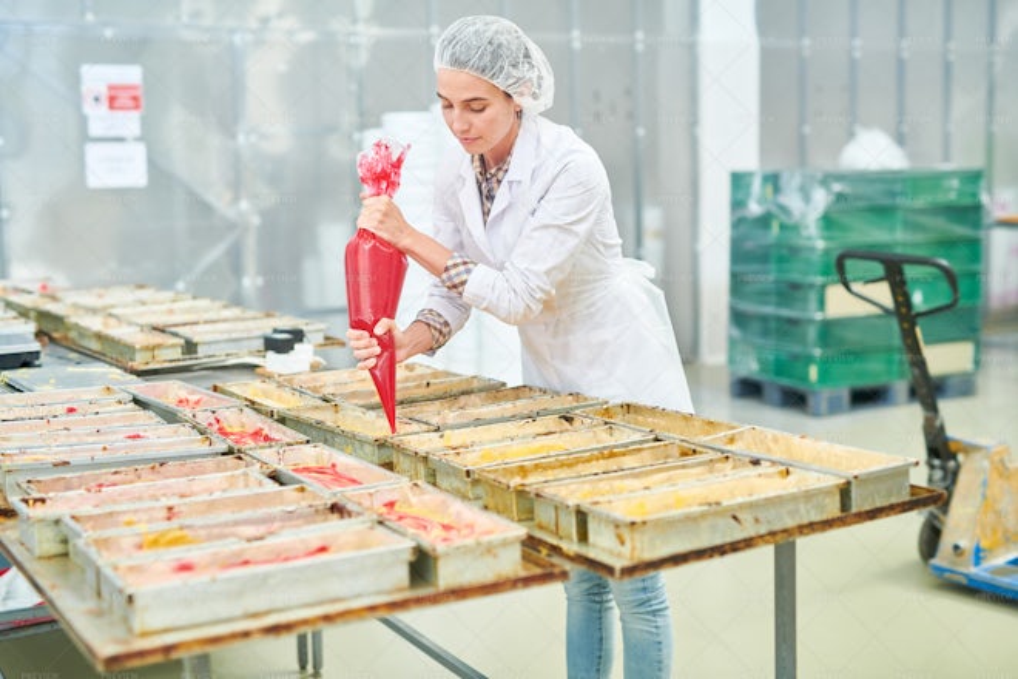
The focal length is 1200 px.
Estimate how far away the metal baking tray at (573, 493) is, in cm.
191.7
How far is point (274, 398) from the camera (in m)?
2.705
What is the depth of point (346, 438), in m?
2.365
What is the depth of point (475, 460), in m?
2.135
